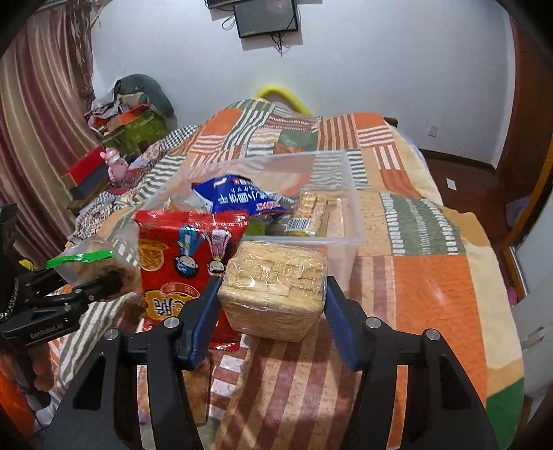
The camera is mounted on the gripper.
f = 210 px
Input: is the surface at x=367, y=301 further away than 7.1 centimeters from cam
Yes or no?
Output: yes
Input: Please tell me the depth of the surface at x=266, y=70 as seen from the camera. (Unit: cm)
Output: 118.0
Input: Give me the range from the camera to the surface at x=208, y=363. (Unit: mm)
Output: 153
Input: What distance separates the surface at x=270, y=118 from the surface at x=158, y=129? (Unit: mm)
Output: 1276
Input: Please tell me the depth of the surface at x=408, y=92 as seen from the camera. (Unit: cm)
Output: 104.7
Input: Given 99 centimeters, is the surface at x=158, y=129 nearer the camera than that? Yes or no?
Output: no
